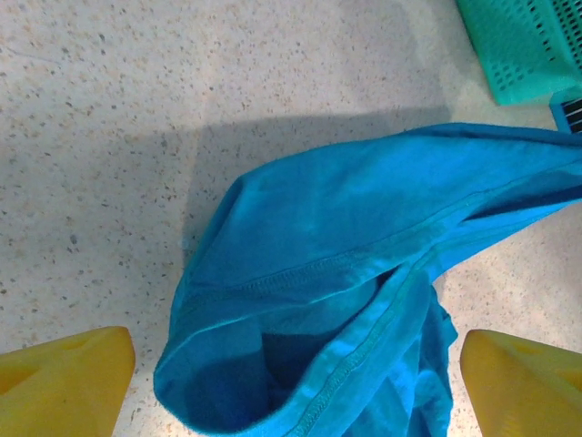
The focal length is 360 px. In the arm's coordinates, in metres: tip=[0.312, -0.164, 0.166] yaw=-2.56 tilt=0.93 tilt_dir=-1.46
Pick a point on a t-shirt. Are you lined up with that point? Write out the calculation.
T-shirt: pixel (364, 273)
Spot straight below the gripper: (198, 342)
Gap right in the picture ~ 0.087 m
Gap up in the picture ~ 0.037 m
Picture right, in the arm's axes = (cos(yaw), sin(yaw)) = (cos(-2.56), sin(-2.56)) = (-0.836, -0.549)
Picture up, in the arm's axes = (-sin(yaw), cos(yaw)) = (0.549, -0.836)
Move = gap right * picture right + gap up * picture up = 0.087 * (-0.836, -0.549) + 0.037 * (0.549, -0.836) = (-0.052, -0.079) m
New position = tip + move = (0.312, -0.164) + (-0.052, -0.079) = (0.260, -0.243) m
Length of the move = sqrt((-0.052)**2 + (-0.079)**2) = 0.095 m
Lined up (within 0.02 m)? 0.095 >= 0.02, so no
